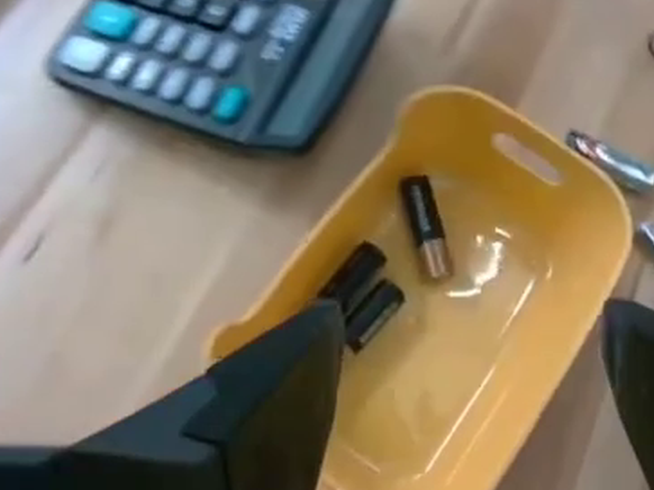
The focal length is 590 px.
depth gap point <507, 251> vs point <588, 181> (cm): 5
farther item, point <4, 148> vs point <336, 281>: point <4, 148>
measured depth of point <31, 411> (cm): 26
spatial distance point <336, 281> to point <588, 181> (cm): 11
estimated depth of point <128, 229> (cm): 28
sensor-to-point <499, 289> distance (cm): 26
